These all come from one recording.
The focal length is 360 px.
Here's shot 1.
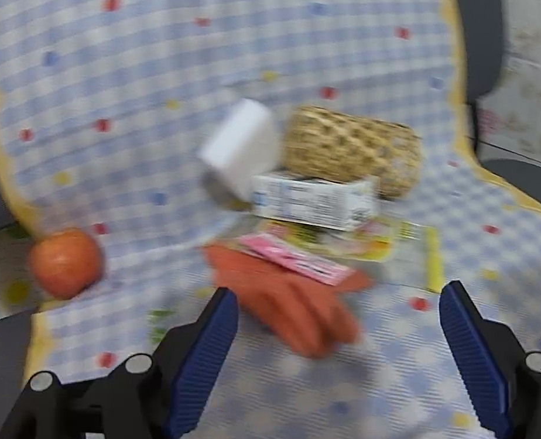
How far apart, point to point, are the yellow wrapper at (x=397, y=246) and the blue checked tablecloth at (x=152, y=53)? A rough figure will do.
292 mm
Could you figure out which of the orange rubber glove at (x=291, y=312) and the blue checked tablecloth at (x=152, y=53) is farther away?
The blue checked tablecloth
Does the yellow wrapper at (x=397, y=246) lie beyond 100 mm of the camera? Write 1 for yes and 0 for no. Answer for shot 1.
1
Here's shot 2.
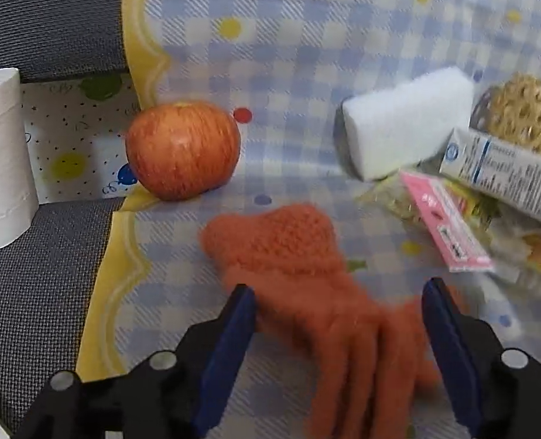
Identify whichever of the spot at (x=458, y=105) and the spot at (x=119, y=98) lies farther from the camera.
The spot at (x=119, y=98)
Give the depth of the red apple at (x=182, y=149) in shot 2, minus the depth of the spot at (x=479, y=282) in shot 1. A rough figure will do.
-54 mm
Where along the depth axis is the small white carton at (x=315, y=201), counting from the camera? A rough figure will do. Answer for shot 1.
318 mm
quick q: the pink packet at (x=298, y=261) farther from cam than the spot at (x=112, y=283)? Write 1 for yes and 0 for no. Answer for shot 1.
0
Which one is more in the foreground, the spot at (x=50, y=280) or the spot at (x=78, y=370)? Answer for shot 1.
The spot at (x=78, y=370)
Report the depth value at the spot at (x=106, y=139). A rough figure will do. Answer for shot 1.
316 mm
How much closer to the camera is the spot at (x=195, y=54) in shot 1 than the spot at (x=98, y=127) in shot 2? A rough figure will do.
67 mm
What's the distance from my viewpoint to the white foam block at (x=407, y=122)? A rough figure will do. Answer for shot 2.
244 mm
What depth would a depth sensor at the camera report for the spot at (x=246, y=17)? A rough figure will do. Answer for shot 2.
206 mm
